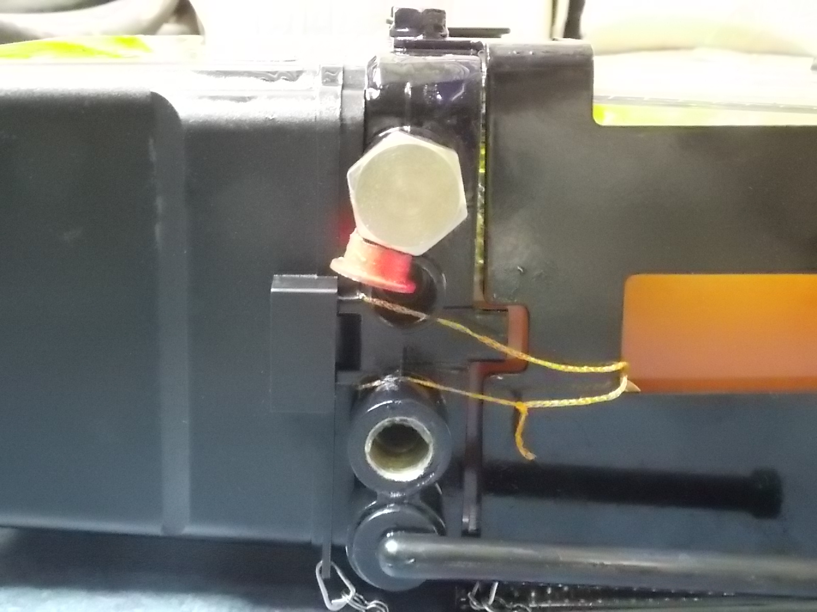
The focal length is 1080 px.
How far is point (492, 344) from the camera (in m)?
0.344
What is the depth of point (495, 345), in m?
0.344
